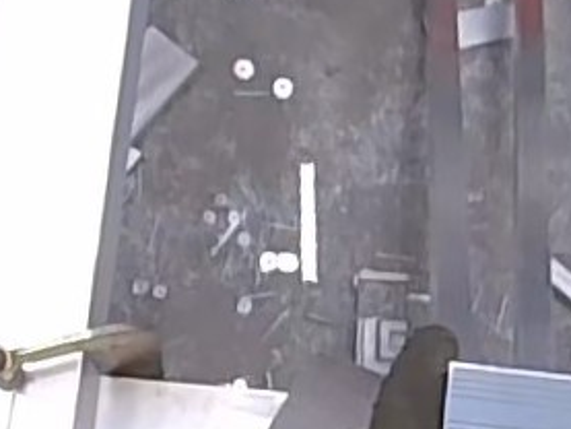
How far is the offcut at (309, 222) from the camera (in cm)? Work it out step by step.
Edge pixels: (305, 161), (308, 283)
Real size ≈ 15.4 cm
Apparent size = sqrt((308 - 305)^2 + (283 - 161)^2) = 122 px
Focal length ≈ 1150 px
Depth = focal length * real size / apparent size = 1150 * 15.4 / 122 = 145.2 cm
